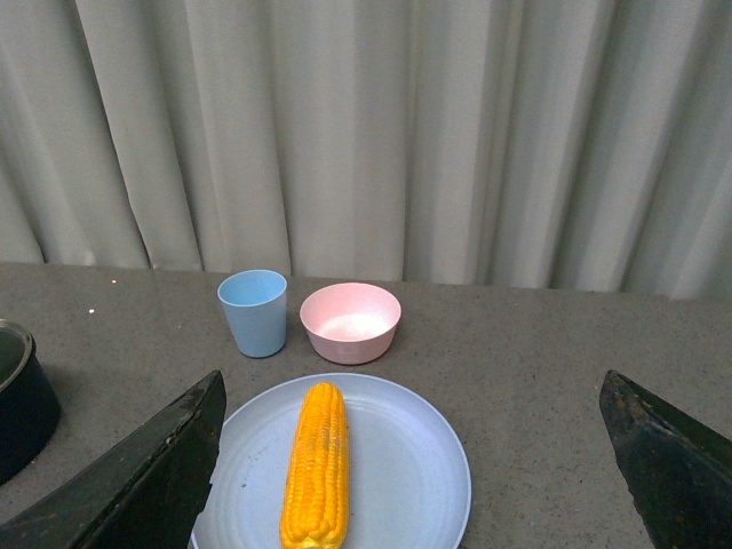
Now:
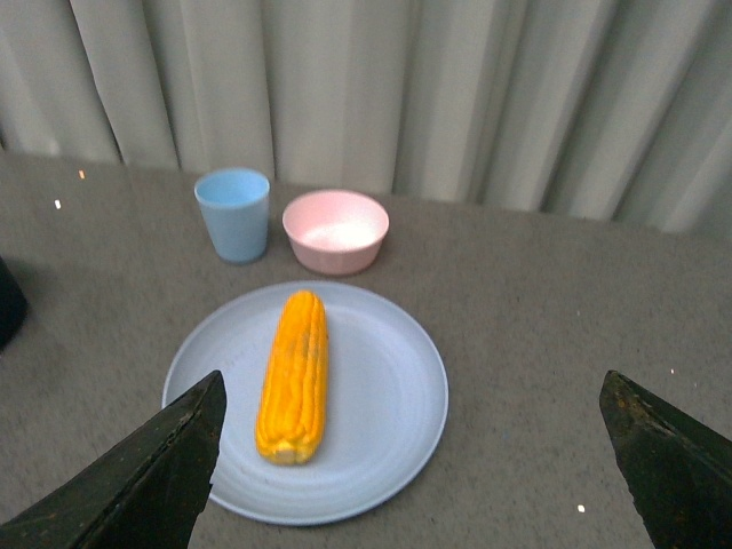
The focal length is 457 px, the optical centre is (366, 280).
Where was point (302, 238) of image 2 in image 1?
[319, 330]
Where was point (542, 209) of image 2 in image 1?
[549, 285]
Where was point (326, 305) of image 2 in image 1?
[345, 396]
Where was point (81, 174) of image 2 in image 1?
[113, 281]
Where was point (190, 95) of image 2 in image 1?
[212, 204]
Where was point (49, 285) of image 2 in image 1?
[82, 389]
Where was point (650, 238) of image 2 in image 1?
[660, 306]
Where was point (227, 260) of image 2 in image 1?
[248, 355]
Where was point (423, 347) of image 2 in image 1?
[442, 432]
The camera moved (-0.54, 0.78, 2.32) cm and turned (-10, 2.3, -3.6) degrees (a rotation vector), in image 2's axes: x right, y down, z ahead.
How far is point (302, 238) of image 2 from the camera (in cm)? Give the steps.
Match in image 1: (319, 330)
Lens distortion: small
Without the rotation = (319, 330) rotated by (10, -2.3, 3.6) degrees = (300, 246)
Disparity in y = 246 - 238 = 8 px, too small to triangulate
Estimated depth ≈ 53.9 cm
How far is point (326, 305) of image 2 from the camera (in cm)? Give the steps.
Match in image 1: (345, 396)
Lens distortion: small
Without the rotation = (345, 396) rotated by (10, -2.3, 3.6) degrees = (323, 312)
Disparity in y = 312 - 305 = 7 px, too small to triangulate
Estimated depth ≈ 44.9 cm
